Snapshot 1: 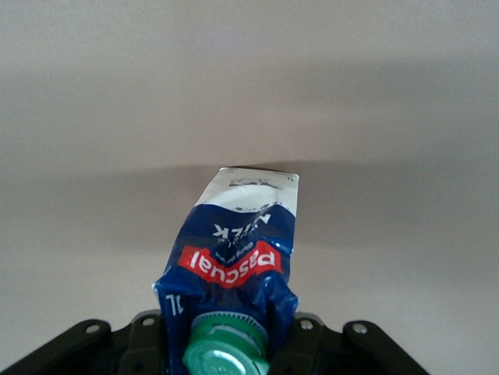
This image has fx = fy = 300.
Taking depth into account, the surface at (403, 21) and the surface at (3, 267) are 47 centimetres apart.
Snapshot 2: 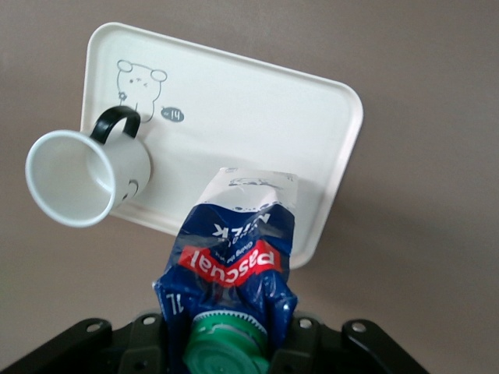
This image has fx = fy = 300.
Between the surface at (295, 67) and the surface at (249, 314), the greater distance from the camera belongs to the surface at (295, 67).
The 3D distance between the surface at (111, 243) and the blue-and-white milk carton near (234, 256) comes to 34 centimetres.
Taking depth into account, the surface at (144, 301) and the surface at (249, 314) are 38 centimetres apart.
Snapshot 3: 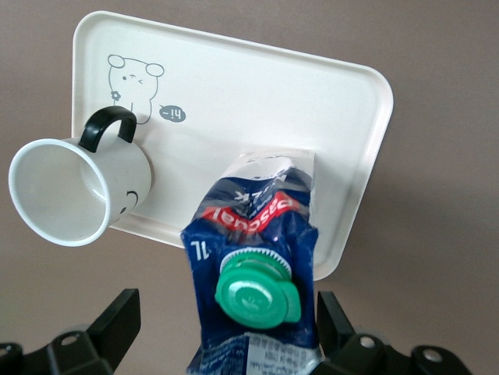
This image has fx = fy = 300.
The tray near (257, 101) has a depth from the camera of 29 centimetres.
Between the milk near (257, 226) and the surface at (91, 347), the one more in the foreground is the surface at (91, 347).
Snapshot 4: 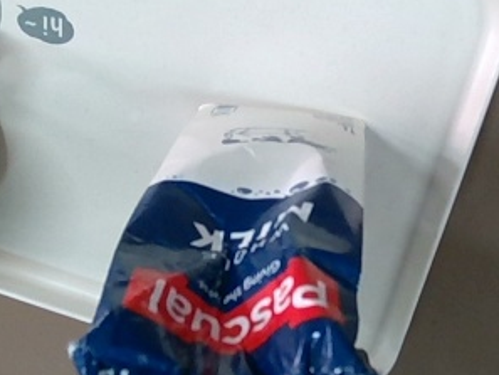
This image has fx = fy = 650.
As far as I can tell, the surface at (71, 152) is 33 centimetres from the camera.
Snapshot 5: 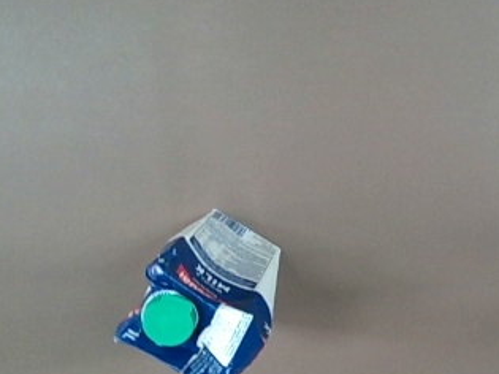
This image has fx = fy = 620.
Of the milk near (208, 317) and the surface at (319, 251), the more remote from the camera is the surface at (319, 251).
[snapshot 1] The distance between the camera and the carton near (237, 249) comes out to 13 centimetres.
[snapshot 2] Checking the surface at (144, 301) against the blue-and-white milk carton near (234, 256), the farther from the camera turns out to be the surface at (144, 301).
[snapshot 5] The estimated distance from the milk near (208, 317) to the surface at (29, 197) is 29 centimetres.
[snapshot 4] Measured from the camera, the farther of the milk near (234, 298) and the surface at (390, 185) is the surface at (390, 185).
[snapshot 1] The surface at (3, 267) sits 34 centimetres from the camera.
